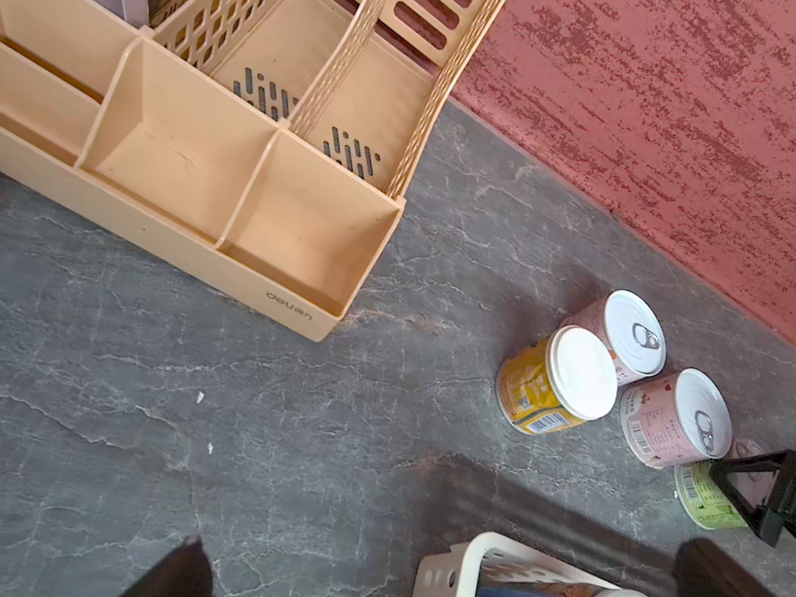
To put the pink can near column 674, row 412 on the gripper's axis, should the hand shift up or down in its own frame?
Down

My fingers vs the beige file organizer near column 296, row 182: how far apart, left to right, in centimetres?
Left: 9 centimetres

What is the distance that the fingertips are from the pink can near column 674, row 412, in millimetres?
~387 millimetres

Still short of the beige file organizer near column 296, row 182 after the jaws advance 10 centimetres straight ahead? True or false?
True

